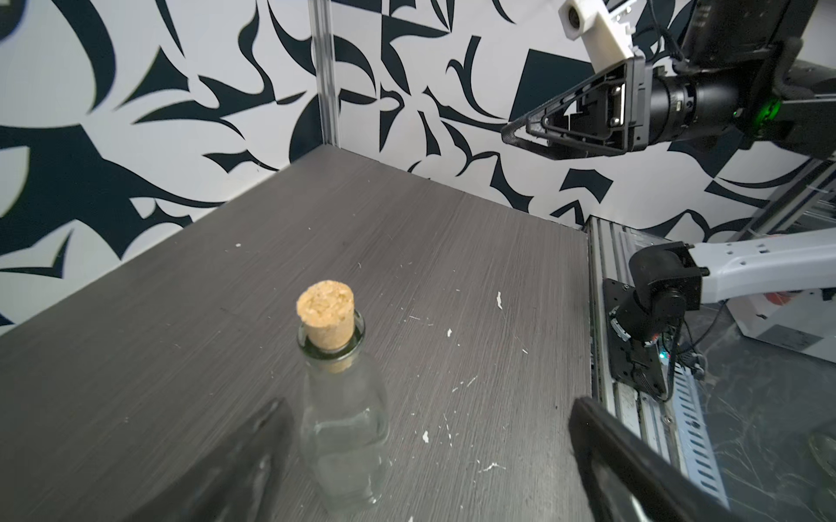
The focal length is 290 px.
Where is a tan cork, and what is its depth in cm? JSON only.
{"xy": [326, 301], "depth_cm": 13.7}
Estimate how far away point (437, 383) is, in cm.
38.2
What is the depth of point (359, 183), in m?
0.711
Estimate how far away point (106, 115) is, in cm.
39.5
